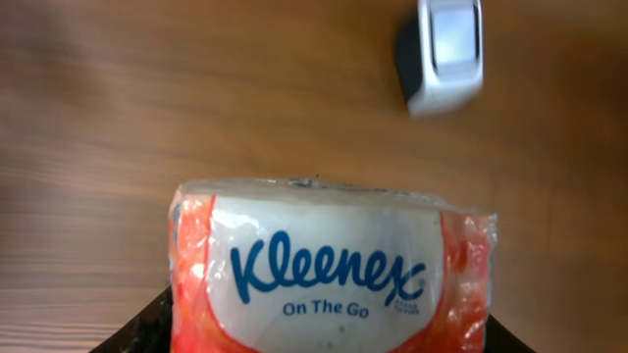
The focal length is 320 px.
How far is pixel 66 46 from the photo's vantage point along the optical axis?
336mm

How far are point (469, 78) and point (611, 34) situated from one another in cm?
44.2

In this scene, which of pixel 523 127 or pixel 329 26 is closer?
pixel 329 26

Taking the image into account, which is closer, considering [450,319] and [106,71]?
[450,319]

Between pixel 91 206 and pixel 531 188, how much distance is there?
581 mm

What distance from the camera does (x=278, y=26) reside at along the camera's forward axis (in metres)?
0.41

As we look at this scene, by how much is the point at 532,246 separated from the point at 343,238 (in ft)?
1.71

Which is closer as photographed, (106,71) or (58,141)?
(58,141)

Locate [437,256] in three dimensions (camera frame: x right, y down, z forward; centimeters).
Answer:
(2.4, 1.6, 6.3)

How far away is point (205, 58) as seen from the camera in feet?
1.24

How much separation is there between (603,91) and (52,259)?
0.85 metres

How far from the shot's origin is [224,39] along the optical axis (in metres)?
0.39

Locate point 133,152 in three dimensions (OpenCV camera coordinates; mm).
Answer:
(-192, -26, 336)

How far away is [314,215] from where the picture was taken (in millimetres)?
61

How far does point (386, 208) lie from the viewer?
0.208ft

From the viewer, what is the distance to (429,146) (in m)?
0.44

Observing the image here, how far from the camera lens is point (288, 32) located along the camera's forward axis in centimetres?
41.4
